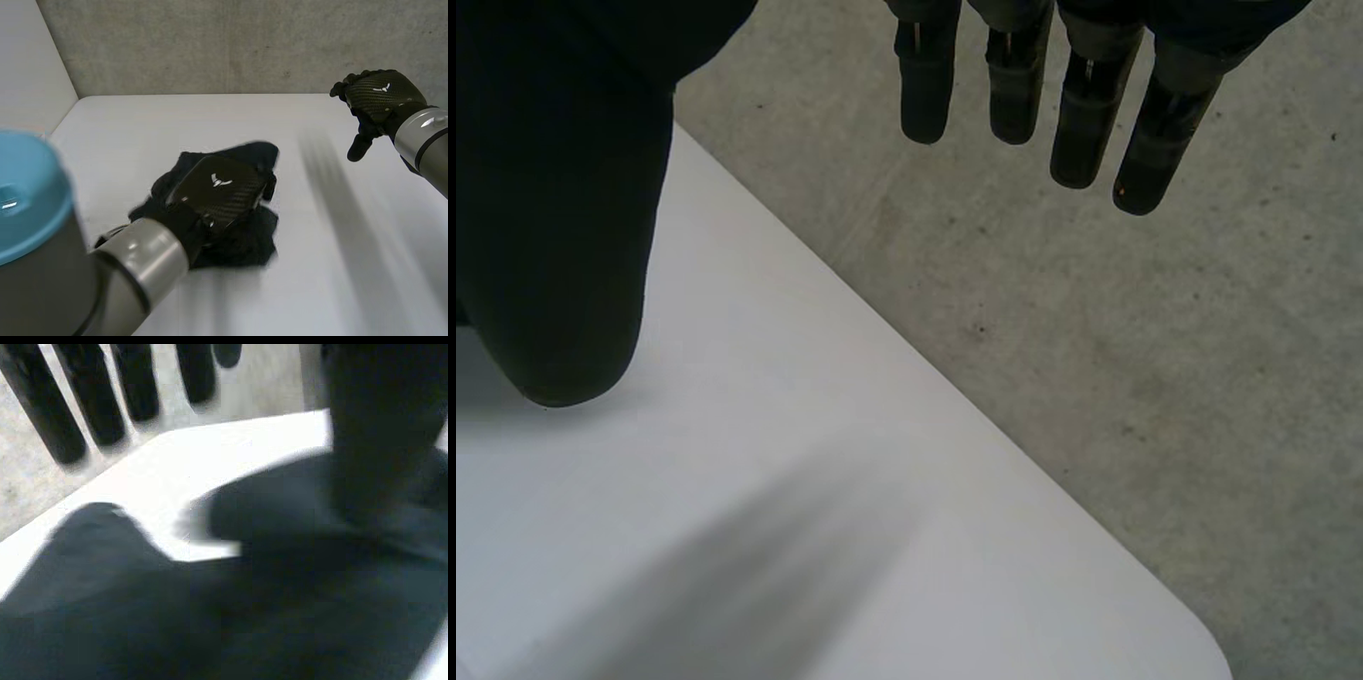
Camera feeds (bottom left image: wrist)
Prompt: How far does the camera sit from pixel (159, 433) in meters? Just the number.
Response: 1.04

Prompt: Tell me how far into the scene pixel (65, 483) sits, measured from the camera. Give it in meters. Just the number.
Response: 0.83

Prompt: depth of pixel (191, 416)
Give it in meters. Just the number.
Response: 1.16

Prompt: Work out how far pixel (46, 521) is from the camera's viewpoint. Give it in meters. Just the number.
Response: 0.75

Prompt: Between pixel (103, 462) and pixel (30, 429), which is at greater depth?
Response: pixel (103, 462)

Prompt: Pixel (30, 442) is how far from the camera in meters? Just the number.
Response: 0.76

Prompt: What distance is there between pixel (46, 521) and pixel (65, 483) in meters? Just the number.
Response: 0.11

